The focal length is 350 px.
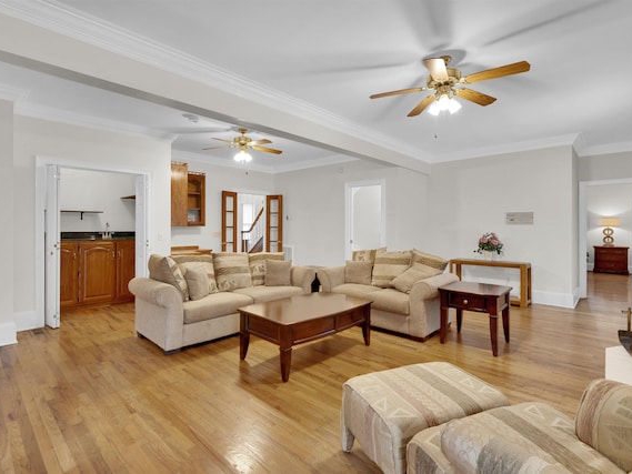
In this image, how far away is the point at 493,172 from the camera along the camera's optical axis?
6143mm

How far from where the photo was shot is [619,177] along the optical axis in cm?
587

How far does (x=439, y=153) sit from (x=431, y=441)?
19.8ft

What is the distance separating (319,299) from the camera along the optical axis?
3.77m

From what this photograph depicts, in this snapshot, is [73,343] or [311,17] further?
[73,343]

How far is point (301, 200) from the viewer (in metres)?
7.85

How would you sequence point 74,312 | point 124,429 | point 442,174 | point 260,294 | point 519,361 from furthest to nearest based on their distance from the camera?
point 442,174
point 74,312
point 260,294
point 519,361
point 124,429

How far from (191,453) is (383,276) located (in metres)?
3.03

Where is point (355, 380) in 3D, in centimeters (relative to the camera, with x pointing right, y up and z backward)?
(22, -78, -190)

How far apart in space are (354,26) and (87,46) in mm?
1894

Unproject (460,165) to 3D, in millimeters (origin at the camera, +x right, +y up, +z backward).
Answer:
(2648, 1309, -6495)

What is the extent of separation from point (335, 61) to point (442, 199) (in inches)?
173

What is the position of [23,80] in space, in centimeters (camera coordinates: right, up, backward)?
(-291, 156, -339)

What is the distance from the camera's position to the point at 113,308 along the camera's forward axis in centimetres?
522

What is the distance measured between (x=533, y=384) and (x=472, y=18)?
9.14 feet

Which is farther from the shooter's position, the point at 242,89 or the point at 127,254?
the point at 127,254

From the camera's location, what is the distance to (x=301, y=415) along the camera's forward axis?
7.56 ft

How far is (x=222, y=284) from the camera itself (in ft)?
13.9

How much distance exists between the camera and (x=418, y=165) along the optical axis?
6418mm

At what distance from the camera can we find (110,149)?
15.4 ft

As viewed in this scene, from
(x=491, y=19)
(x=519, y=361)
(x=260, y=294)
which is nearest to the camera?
(x=491, y=19)

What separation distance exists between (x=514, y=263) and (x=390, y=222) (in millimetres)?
2065

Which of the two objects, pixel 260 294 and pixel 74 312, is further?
pixel 74 312
